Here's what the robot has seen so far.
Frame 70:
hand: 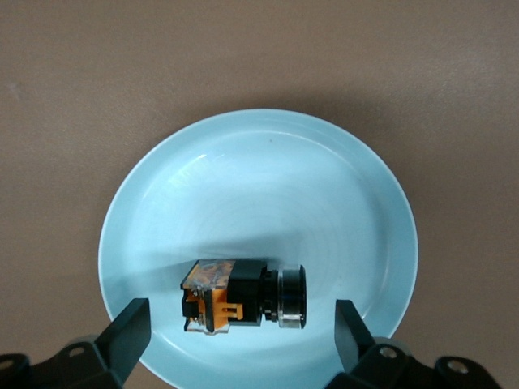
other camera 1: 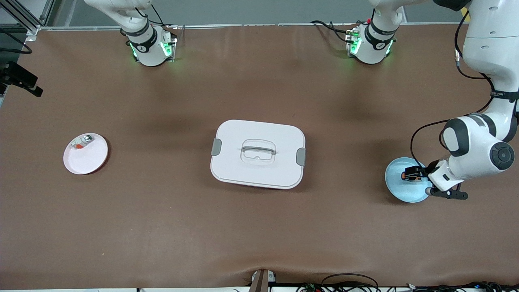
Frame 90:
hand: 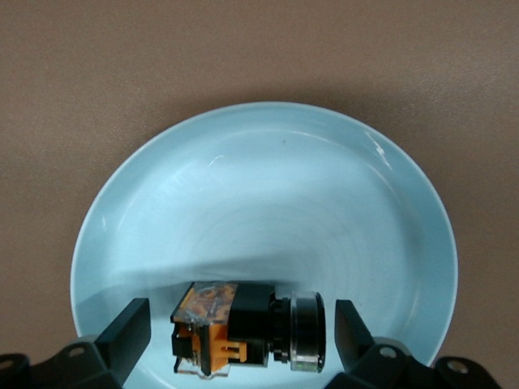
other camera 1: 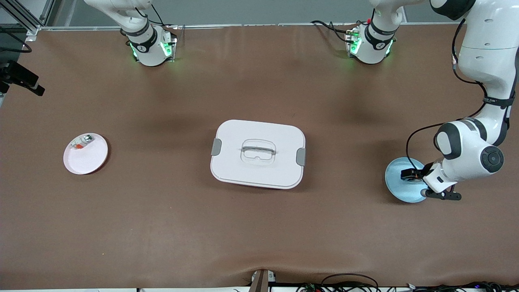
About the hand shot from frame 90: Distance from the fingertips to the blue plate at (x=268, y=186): seven centimetres.
